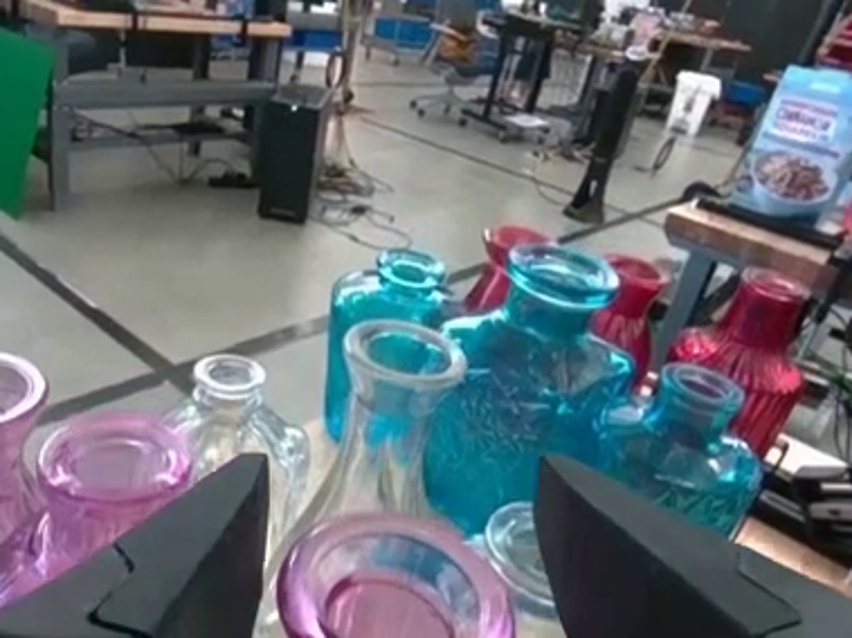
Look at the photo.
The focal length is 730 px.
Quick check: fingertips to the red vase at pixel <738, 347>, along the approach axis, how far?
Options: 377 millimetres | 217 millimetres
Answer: 217 millimetres
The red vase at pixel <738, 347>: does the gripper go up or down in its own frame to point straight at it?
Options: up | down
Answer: down
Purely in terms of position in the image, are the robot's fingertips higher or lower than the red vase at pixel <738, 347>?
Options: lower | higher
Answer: lower
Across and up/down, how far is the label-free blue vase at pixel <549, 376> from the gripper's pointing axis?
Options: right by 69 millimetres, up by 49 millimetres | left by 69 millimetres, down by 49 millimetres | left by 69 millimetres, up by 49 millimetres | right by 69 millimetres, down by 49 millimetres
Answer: right by 69 millimetres, down by 49 millimetres
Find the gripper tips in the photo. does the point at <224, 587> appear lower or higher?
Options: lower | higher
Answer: lower
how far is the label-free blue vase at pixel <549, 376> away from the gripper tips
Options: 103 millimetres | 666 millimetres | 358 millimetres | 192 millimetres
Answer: 192 millimetres
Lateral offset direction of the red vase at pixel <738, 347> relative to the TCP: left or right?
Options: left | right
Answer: right
